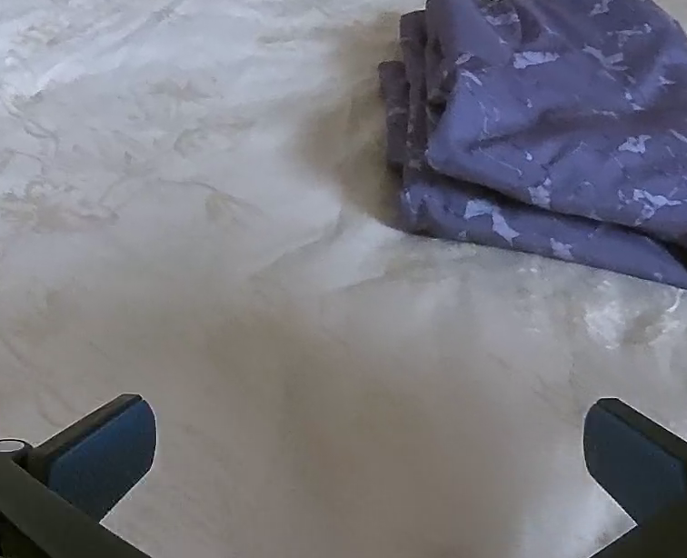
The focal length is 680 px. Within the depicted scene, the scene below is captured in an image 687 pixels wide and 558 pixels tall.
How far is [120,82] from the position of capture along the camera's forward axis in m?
0.465

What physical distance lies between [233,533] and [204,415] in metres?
0.052

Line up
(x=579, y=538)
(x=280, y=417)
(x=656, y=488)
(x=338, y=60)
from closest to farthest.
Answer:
(x=656, y=488) < (x=579, y=538) < (x=280, y=417) < (x=338, y=60)

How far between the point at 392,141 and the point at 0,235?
0.235 metres

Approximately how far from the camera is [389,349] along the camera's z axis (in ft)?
0.913

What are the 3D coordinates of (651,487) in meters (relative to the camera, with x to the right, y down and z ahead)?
(0.051, 0.035, 0.100)

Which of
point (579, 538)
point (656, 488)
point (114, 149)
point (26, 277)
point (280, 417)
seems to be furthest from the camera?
point (114, 149)

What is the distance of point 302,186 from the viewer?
0.376 meters

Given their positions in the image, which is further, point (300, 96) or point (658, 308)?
point (300, 96)

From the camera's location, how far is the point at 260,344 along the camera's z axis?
0.286 metres

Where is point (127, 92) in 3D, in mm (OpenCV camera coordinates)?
(-155, -132, 453)

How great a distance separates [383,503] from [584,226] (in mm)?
178

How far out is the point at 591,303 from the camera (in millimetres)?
293

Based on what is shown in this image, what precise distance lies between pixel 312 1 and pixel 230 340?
1.291 feet

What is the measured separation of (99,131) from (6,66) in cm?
15.0

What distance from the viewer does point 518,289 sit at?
11.89 inches

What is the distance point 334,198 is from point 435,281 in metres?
0.088

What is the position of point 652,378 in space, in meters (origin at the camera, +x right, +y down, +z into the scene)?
(0.127, 0.042, 0.257)

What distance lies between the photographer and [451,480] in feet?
0.778

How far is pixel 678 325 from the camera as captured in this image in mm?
278

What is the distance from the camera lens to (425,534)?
0.222 meters

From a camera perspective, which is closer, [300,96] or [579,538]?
[579,538]

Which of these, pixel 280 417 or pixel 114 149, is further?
pixel 114 149
